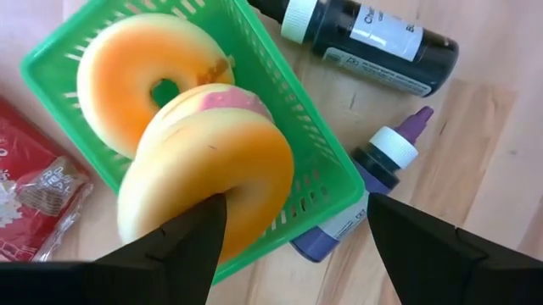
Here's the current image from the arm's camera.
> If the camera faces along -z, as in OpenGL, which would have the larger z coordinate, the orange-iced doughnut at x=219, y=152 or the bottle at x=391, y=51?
the orange-iced doughnut
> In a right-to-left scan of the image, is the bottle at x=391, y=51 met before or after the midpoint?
before
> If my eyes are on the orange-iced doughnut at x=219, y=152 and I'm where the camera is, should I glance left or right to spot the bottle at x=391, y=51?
right
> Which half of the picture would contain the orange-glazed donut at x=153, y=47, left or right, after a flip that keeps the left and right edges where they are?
left
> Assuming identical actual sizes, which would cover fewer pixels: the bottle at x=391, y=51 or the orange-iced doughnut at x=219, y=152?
the bottle
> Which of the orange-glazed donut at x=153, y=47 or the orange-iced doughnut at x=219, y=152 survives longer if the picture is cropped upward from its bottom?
the orange-glazed donut
